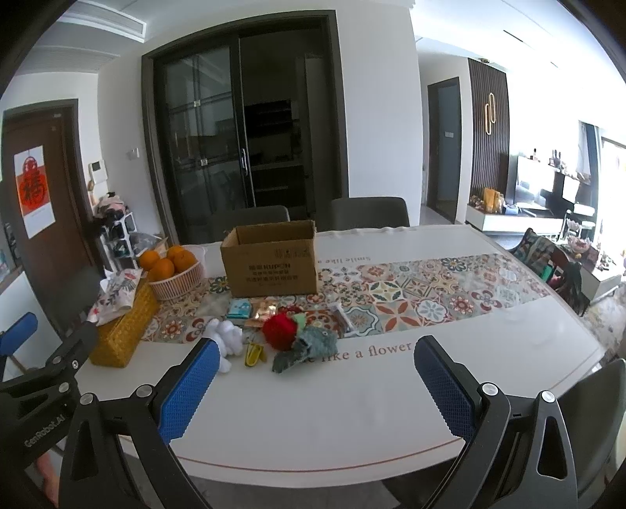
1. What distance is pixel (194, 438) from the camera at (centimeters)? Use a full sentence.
Pixel (194, 438) has a depth from the camera of 29 cm.
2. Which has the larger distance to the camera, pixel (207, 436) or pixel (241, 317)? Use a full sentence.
Comparing pixel (207, 436) with pixel (241, 317), the object at greater depth is pixel (241, 317).
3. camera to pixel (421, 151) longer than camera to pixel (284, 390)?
yes
